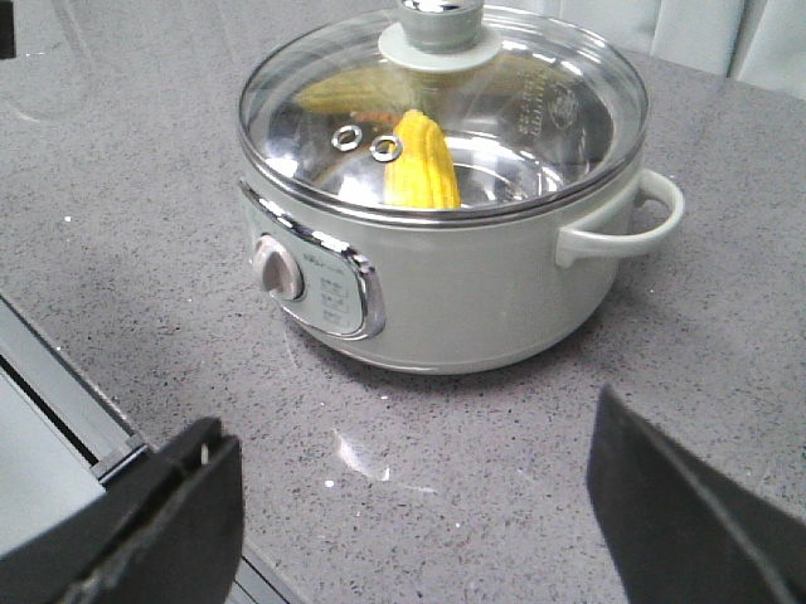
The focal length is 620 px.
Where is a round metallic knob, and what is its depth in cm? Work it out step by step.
Location: (278, 276)
Opposite edges: (263, 235), (287, 298)
Size in the image = √((287 − 263)² + (298 − 235)²) = 67 px
Physical size ≈ 3.8 cm
Distance = focal length × physical size / size in the image = 620 × 3.8 / 67 = 35.2 cm
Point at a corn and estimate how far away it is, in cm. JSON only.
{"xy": [421, 179], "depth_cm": 34.3}
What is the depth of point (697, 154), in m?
0.553
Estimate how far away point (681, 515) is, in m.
0.082
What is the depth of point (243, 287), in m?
0.457
